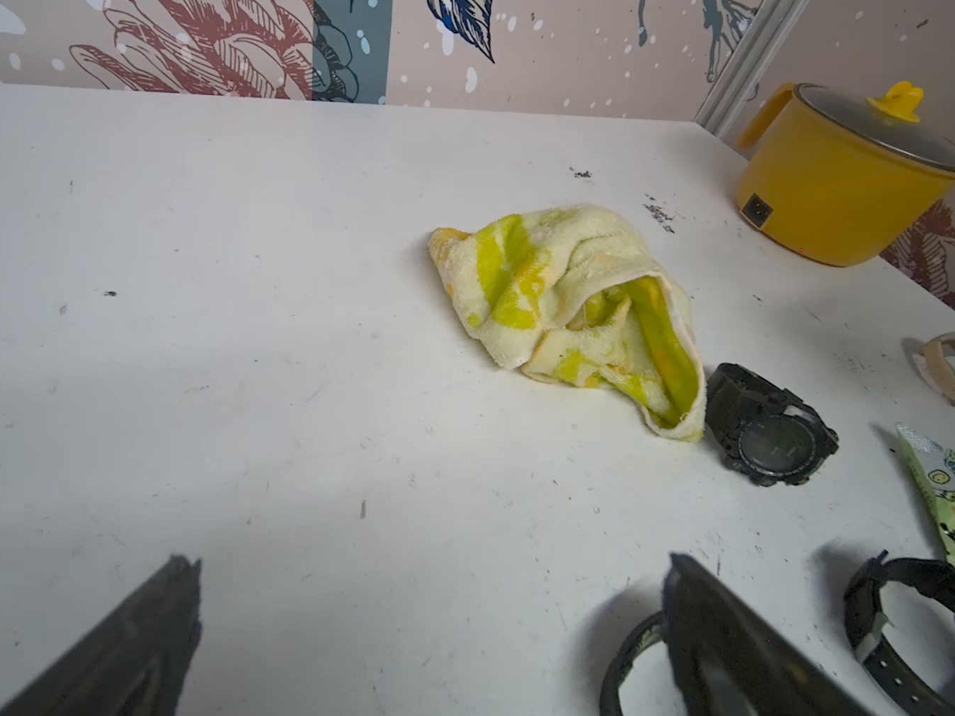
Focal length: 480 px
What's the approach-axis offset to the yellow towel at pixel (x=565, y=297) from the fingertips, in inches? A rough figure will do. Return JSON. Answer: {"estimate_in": 9}
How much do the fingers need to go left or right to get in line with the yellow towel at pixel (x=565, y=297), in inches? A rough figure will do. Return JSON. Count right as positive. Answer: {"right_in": 4}
